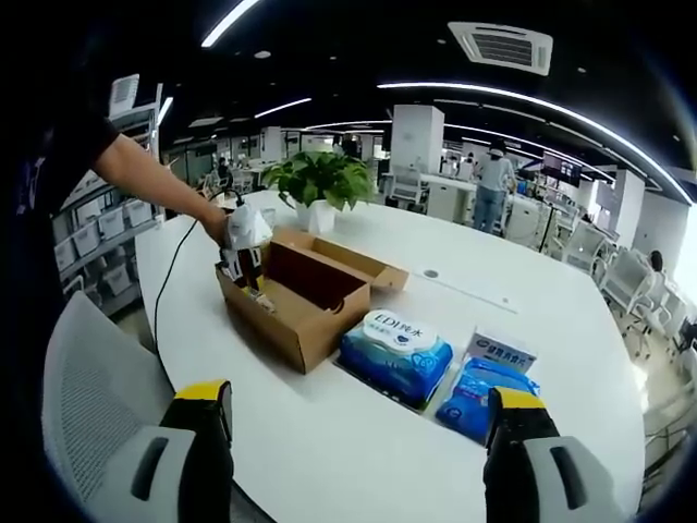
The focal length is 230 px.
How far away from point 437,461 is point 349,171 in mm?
784

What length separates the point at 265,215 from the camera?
0.79m

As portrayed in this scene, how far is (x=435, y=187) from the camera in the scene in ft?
9.64

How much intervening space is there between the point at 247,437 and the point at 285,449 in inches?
2.09

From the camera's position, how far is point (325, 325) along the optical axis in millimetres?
310

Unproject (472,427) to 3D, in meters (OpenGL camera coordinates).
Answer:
(0.141, -0.186, -0.222)

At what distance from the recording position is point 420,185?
3101mm

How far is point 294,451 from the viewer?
0.691ft

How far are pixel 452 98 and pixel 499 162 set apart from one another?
3184mm

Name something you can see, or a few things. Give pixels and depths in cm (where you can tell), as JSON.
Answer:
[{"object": "grey mesh chair", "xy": [93, 409]}, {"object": "potted plant", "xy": [318, 180], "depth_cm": 68.9}, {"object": "cable", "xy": [170, 269]}]

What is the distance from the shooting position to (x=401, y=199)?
332.2 cm

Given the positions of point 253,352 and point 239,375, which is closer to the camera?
point 239,375

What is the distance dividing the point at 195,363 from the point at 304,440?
0.23 m

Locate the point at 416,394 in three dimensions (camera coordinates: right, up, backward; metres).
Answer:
(0.073, -0.148, -0.266)

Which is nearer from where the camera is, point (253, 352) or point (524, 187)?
point (253, 352)

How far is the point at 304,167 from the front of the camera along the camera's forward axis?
2.030 ft

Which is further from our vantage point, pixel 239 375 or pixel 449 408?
pixel 239 375

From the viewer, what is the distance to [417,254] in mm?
695
